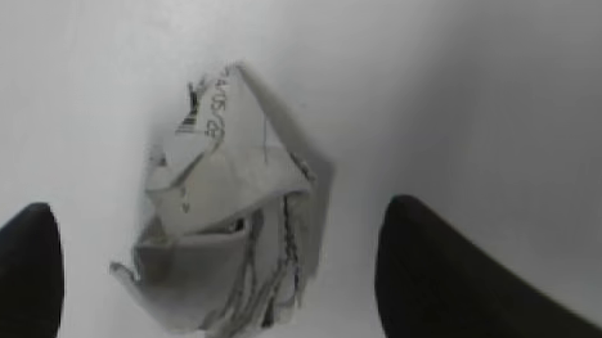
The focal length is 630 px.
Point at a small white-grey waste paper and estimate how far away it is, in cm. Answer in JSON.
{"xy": [218, 253], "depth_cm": 12.8}
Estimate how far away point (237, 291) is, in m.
0.136
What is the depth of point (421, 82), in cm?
13.7
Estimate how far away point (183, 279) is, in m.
0.131
